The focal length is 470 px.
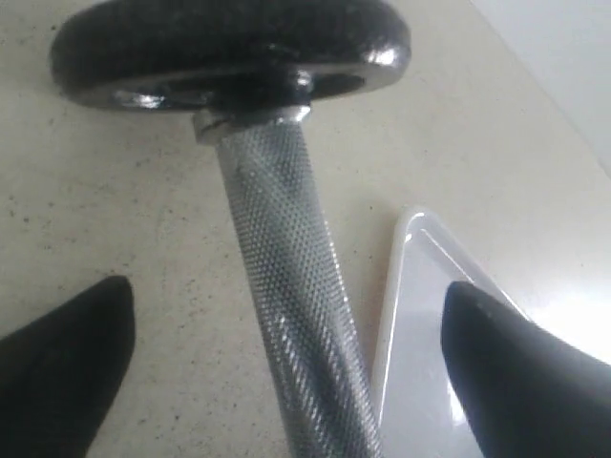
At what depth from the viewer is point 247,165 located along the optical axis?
0.120 meters

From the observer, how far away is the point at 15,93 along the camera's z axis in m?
0.139

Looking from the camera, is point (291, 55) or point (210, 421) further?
point (210, 421)

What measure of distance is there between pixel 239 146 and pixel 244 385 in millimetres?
96

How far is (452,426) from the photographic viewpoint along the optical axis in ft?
0.842

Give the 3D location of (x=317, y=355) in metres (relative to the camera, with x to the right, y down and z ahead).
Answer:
(0.003, 0.037, 0.119)

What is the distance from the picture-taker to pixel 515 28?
50.2 cm

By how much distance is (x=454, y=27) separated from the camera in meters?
0.417

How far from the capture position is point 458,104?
38.0 centimetres

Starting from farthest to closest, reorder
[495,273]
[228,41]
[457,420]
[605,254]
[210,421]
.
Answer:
[605,254]
[495,273]
[457,420]
[210,421]
[228,41]

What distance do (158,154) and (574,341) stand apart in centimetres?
43.7

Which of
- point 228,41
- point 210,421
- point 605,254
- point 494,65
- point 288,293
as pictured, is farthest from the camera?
point 605,254

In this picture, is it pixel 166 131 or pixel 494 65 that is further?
pixel 494 65

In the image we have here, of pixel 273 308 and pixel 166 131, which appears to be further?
pixel 166 131

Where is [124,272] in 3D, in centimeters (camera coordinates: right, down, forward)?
(-5.7, 2.0, 15.0)

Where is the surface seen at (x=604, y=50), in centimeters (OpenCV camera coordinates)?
(33.9, -17.8, 53.4)

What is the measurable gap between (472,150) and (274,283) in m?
0.301

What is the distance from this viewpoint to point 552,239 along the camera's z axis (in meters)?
0.475

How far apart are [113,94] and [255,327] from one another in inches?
4.06

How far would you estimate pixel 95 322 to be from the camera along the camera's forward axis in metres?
0.094

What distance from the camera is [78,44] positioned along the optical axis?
3.72 inches

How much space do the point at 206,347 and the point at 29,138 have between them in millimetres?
87

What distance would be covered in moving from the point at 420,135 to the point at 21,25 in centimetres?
23.7
